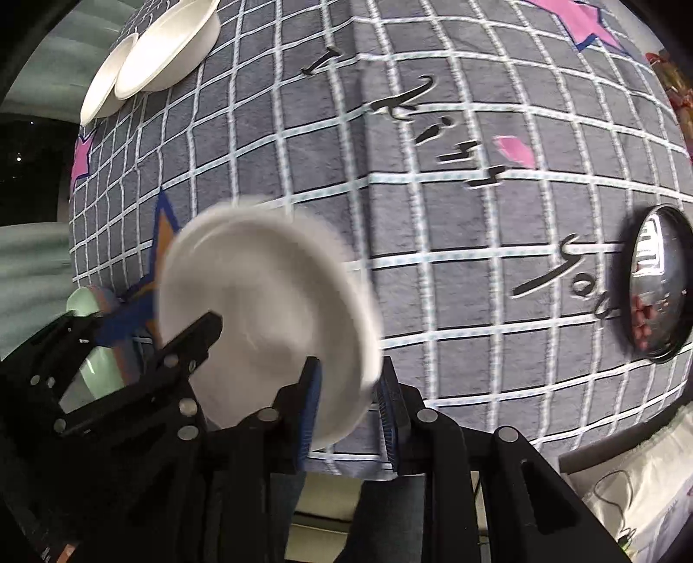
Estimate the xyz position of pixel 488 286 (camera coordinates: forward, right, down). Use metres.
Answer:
(0.127, 0.074, -0.004)

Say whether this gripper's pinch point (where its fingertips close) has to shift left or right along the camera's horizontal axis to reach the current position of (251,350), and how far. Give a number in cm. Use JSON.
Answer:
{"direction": "left", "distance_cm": 6.4}

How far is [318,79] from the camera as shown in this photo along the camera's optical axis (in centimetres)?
13.1

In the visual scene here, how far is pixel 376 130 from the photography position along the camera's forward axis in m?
0.126

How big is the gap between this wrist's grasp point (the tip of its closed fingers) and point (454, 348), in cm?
5.9

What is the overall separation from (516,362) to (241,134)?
0.751ft

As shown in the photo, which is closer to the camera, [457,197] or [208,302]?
[457,197]

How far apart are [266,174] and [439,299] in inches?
5.05

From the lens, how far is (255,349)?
0.540 feet

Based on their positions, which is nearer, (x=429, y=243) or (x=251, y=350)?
(x=429, y=243)

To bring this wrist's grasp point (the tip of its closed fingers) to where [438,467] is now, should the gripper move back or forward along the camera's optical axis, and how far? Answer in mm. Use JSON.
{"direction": "back", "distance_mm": 77}

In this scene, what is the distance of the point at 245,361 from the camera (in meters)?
0.165

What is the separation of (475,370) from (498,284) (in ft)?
0.165

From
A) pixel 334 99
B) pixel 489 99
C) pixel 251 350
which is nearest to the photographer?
pixel 489 99

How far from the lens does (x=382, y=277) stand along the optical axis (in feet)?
0.462

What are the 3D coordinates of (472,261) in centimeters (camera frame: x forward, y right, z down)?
(12.7, 6.5, -1.7)

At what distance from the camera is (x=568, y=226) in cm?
10.9

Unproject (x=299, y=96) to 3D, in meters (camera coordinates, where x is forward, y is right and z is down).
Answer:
(0.136, -0.031, -0.128)

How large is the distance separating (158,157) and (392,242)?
0.215m

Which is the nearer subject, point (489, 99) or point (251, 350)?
point (489, 99)

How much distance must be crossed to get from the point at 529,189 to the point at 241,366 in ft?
0.678

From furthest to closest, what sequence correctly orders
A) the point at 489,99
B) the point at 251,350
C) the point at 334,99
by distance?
the point at 251,350 > the point at 334,99 > the point at 489,99

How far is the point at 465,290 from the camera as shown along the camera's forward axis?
0.426 ft

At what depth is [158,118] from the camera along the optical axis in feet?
0.535

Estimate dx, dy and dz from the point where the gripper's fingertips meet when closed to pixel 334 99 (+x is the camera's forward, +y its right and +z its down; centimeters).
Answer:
(0.3, -0.9, -15.6)

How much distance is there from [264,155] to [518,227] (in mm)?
158

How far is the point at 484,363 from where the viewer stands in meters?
0.135
